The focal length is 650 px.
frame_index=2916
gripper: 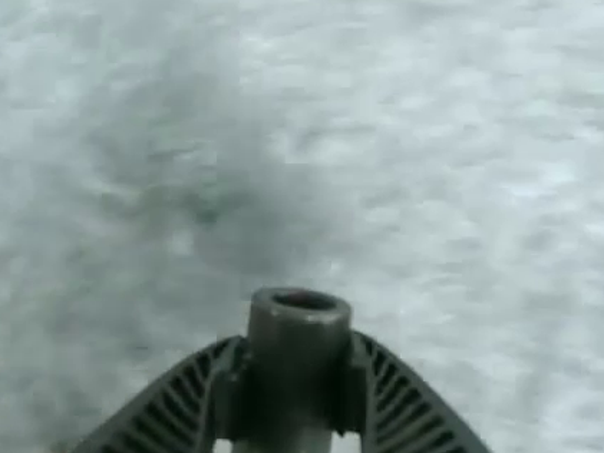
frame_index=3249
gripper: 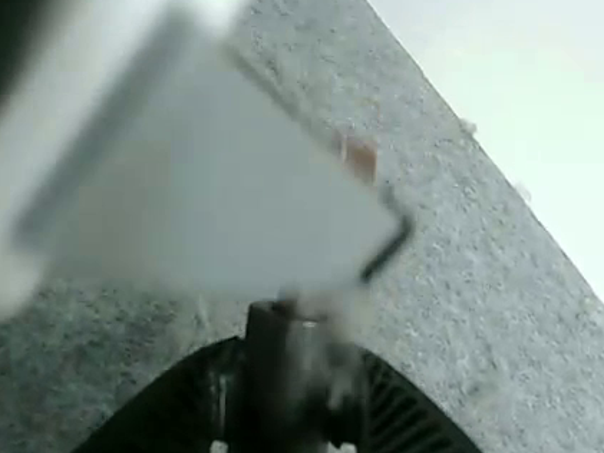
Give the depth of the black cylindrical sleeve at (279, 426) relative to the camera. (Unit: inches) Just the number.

4.5

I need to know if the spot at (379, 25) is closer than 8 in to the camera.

no

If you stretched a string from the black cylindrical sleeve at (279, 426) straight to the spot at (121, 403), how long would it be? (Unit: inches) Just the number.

3.4

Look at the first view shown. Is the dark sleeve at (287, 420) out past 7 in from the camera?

no

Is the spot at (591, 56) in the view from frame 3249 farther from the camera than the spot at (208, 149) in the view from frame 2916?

yes

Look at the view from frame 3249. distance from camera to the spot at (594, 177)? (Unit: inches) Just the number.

16.5

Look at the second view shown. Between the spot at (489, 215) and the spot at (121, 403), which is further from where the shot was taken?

spot at (489, 215)

